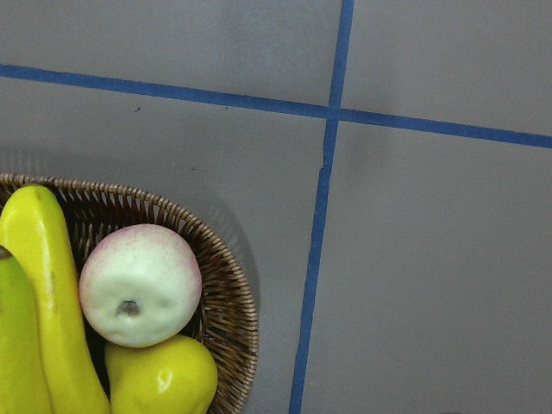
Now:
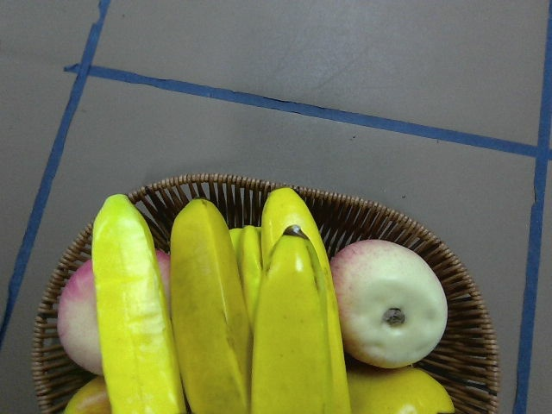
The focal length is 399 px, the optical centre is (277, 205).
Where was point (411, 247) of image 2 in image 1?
[177, 228]
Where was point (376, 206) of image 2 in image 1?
[135, 192]
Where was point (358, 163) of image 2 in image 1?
[144, 137]
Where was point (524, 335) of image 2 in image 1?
[309, 291]
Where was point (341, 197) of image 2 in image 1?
[98, 186]
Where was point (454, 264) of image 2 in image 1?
[214, 243]
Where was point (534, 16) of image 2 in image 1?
out of view
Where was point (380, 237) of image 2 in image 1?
[153, 218]
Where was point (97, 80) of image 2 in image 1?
out of view
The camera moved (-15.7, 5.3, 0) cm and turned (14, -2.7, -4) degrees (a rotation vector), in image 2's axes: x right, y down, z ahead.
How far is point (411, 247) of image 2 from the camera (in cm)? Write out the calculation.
Match in image 1: (177, 228)
Lens distortion: small
Without the rotation = (177, 228) rotated by (-14, 2.7, 4) degrees = (188, 322)
Shift in x = 188 - 411 = -223 px
Pixels from centre = 188 - 277 = -89 px
Depth = (focal length · move right - pixels from centre · move ahead) / shift = (399 · (-15.7) - (-89) · 0) / (-223) = (-6264.3 - 0) / (-223) = -6264.3 / (-223) = 28.1 cm
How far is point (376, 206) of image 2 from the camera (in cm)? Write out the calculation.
Match in image 1: (135, 192)
Lens distortion: small
Without the rotation = (135, 192) rotated by (-14, 2.7, 4) degrees = (151, 281)
Shift in x = 151 - 376 = -225 px
Pixels from centre = 151 - 277 = -126 px
Depth = (focal length · move right - pixels from centre · move ahead) / shift = (399 · (-15.7) - (-126) · 0) / (-225) = (-6264.3 - 0) / (-225) = -6264.3 / (-225) = 27.8 cm
